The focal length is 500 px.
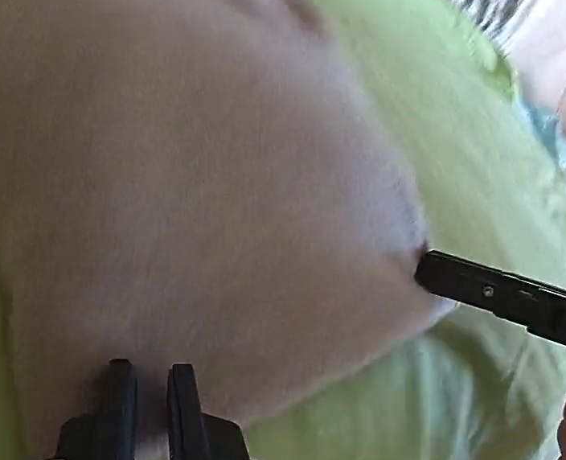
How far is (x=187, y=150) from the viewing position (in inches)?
5.92

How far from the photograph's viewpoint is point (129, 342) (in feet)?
0.38

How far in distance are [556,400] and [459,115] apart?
1.158 ft

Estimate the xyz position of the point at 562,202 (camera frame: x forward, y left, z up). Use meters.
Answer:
(0.678, -0.439, 0.044)

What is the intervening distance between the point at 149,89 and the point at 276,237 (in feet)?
0.20

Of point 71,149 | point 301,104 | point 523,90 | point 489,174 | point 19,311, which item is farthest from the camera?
point 523,90

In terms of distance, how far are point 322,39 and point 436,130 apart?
22.5cm

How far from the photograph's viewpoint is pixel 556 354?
35.2 cm

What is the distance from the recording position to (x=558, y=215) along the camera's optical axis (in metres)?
0.61

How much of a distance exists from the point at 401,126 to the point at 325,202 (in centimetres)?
27.6

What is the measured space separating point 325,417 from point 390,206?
0.326ft

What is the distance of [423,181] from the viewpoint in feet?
1.26

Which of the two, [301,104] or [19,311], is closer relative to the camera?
[19,311]

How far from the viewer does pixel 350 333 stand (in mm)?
168

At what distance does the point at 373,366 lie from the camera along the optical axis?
0.696 feet

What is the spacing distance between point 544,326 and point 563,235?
18.25 inches

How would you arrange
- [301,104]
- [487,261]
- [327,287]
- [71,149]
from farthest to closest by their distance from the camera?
[487,261] → [301,104] → [327,287] → [71,149]

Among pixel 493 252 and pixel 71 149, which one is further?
pixel 493 252

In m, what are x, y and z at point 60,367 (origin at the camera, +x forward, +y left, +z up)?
(0.105, 0.051, -0.033)

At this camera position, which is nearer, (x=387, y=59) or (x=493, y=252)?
(x=493, y=252)

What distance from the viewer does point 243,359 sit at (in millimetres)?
134

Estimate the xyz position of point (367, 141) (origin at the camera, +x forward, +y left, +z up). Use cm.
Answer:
(23.6, -4.2, 4.2)

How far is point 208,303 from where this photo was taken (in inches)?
5.26
